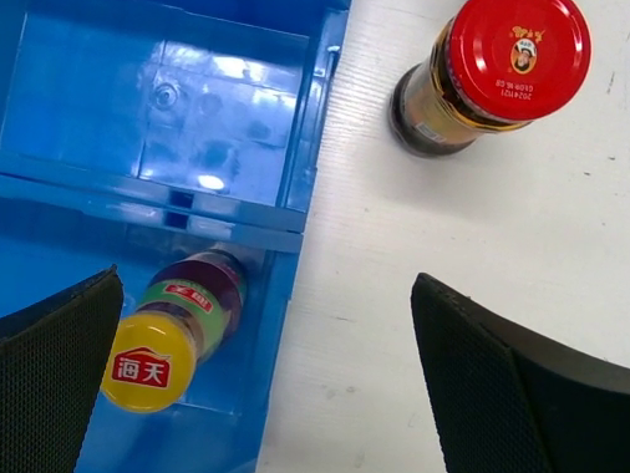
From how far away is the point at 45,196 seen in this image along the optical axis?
0.233m

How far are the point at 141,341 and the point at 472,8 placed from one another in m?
0.199

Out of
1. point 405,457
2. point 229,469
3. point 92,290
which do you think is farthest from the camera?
point 405,457

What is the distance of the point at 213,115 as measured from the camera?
0.345 meters

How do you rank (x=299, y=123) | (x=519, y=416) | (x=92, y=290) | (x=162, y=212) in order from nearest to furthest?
(x=519, y=416) → (x=92, y=290) → (x=162, y=212) → (x=299, y=123)

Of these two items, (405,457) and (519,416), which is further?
(405,457)

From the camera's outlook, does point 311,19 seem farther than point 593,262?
No

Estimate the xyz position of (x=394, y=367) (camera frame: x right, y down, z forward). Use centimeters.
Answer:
(5.7, 9.6, 36.2)

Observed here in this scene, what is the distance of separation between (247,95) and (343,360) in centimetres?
20.4

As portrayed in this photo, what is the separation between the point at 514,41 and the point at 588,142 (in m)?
0.184

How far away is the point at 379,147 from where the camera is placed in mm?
357

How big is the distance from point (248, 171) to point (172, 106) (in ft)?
0.235

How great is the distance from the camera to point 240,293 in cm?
28.4

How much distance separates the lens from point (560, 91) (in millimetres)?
226

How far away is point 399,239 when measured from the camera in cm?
36.0

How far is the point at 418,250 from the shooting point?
361mm

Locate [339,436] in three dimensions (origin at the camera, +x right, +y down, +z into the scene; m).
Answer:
(0.017, 0.147, 0.360)

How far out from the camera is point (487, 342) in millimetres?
97

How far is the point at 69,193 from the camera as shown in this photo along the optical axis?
23.4cm

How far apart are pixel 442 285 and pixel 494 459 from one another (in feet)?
0.165

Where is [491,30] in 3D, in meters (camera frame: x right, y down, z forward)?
(0.079, -0.093, 0.222)

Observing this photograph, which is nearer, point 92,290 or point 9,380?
point 9,380
